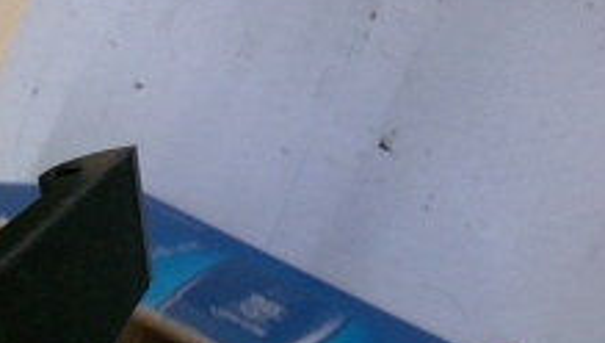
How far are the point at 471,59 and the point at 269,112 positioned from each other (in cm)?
12.1

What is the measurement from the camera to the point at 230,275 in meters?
0.27

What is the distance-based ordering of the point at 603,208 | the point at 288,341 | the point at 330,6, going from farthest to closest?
1. the point at 330,6
2. the point at 603,208
3. the point at 288,341

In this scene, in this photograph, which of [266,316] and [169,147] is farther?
[169,147]

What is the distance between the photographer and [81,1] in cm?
38.7

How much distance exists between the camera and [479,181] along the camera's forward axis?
1.078ft

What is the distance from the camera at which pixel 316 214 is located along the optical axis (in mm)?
349

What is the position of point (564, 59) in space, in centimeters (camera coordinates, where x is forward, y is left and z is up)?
(32.0, -14.7, 6.2)

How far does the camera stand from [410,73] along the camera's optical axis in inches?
13.33

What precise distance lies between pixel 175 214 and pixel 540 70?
0.22 m

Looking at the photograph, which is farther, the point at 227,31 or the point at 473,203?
the point at 227,31

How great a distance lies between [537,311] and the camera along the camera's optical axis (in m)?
0.32

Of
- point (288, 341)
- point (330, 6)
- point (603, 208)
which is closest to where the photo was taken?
point (288, 341)

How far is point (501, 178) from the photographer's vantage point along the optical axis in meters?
0.33

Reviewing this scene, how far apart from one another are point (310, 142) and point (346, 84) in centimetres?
4.0

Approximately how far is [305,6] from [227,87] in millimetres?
66

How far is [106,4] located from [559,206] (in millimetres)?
298

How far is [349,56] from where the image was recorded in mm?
347

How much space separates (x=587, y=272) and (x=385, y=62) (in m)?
0.16

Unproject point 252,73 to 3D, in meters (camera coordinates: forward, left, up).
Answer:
(0.360, 0.028, 0.059)

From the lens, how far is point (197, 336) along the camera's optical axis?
19.6 centimetres

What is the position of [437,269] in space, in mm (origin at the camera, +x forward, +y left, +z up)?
(332, -77, -55)

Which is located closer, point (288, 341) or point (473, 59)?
point (288, 341)
